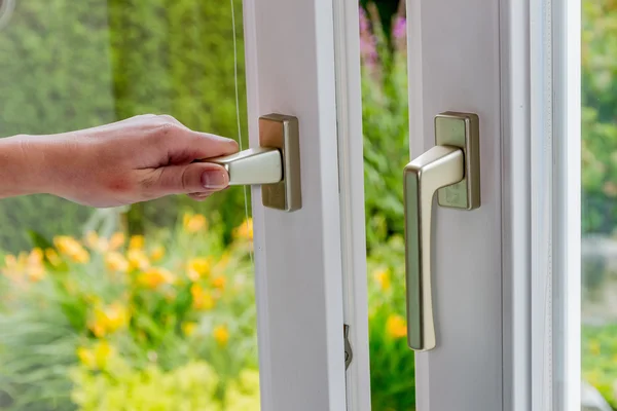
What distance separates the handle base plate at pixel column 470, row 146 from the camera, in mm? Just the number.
811
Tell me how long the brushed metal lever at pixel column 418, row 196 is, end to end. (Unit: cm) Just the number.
15.9
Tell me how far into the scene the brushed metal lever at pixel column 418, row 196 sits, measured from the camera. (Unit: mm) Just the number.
804
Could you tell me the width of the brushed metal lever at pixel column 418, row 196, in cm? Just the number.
4.9
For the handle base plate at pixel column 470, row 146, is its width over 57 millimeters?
No.
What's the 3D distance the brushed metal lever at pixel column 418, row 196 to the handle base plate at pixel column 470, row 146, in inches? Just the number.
2.0
